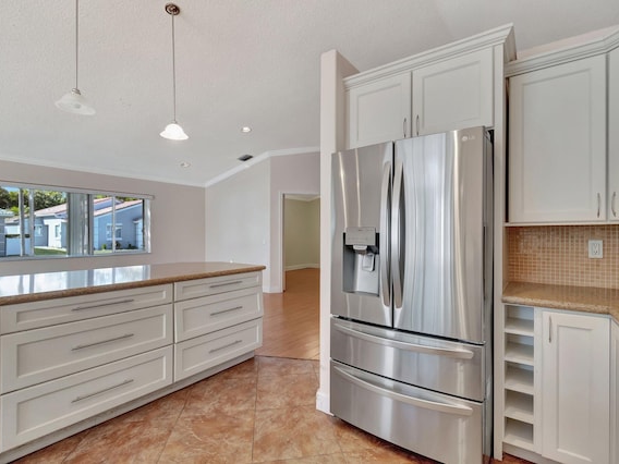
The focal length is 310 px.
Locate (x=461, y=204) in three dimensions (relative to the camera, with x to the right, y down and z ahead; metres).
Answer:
(0.76, -0.14, 1.48)

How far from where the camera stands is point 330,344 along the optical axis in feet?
6.50

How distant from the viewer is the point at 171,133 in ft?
8.36

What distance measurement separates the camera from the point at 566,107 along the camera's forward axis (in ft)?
5.33

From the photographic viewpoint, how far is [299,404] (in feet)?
7.30

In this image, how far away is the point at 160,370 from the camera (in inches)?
87.9

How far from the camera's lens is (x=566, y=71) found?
1.63 metres

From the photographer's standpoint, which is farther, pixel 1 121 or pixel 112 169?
pixel 112 169

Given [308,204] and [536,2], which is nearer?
[536,2]

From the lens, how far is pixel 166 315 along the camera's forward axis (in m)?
2.25

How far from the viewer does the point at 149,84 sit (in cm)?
358

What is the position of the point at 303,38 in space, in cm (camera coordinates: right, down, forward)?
(-5, -176, 279)

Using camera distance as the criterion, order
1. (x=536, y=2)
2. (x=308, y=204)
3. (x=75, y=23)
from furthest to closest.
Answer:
(x=308, y=204), (x=75, y=23), (x=536, y=2)

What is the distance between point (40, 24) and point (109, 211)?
14.9 feet

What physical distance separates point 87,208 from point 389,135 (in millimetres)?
6442

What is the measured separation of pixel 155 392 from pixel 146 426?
0.31m

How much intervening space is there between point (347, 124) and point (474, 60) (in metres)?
0.85

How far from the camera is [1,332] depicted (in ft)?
5.27

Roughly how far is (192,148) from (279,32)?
350 cm

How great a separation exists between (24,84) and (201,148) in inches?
100

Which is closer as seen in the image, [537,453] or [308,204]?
[537,453]

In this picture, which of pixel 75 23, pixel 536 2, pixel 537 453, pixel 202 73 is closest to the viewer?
pixel 537 453

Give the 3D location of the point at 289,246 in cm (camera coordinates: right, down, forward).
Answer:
(-65, 49, 1019)
